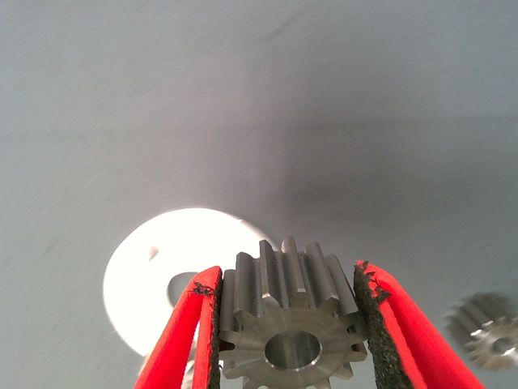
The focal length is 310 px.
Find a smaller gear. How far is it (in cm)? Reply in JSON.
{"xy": [287, 325], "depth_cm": 7.9}
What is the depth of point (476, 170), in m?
0.219
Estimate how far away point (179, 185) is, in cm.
21.5
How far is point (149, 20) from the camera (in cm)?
18.6
